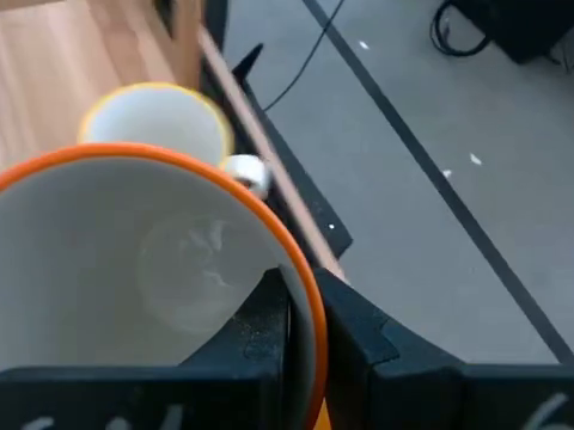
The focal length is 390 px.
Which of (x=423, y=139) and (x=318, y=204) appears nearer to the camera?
(x=318, y=204)

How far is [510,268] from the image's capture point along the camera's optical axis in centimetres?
131.8

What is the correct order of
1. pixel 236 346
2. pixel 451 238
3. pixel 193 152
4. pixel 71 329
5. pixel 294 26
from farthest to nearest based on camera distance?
pixel 294 26 → pixel 451 238 → pixel 193 152 → pixel 71 329 → pixel 236 346

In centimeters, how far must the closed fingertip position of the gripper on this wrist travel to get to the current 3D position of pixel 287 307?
2.7

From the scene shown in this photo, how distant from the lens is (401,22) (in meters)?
1.792

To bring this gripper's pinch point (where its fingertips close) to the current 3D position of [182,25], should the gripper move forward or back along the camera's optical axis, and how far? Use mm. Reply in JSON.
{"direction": "forward", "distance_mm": 145}

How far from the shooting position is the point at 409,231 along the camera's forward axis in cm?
130.3

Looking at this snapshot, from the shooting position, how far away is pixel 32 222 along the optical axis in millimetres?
97

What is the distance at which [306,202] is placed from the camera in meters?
0.768

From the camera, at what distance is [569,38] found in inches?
71.91

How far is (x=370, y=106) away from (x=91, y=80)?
1.290 m

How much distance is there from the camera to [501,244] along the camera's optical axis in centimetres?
135.4

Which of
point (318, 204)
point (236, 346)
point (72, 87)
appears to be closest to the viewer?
point (236, 346)

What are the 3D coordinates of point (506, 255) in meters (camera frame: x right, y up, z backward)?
(0.732, -0.134, -1.341)

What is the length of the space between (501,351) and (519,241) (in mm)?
402

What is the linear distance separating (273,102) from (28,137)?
1152 mm

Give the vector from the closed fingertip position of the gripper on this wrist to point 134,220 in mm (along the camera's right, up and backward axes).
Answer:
(-51, 17, -8)

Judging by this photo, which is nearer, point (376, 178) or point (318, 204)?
point (318, 204)

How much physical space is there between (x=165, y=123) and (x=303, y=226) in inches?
5.60

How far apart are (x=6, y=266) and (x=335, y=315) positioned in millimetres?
84

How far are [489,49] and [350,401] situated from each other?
2.139m

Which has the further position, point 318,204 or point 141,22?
point 318,204

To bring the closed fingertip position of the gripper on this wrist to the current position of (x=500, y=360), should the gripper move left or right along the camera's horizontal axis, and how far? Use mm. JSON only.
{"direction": "right", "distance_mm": 623}

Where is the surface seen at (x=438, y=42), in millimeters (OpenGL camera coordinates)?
(659, 755, -1736)

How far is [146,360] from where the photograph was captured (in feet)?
0.426

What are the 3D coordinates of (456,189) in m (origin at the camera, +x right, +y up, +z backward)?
(0.600, 0.091, -1.419)

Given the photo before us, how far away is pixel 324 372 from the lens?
0.081 meters
